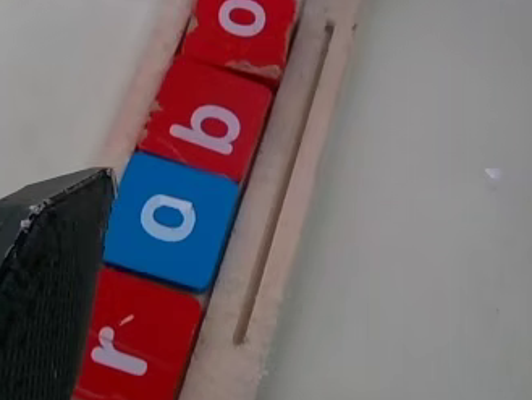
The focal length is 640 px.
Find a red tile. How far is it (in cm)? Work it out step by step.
Position in the image: (206, 122)
Edges: (155, 101), (261, 136)
Span in pixels = √((261 − 155)² + (136 − 101)²) = 112 px
True span ≈ 3.2 cm
Depth = focal length × true span / span in pixels = 640 × 3.2 / 112 = 18.3 cm
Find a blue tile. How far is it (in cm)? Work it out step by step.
Position in the image: (173, 211)
Edges: (154, 277), (187, 167)
Span in pixels = √((187 − 154)² + (277 − 167)²) = 115 px
True span ≈ 3.1 cm
Depth = focal length × true span / span in pixels = 640 × 3.1 / 115 = 17.3 cm
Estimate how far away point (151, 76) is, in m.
0.19
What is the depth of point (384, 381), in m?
0.17
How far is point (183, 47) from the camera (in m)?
0.19
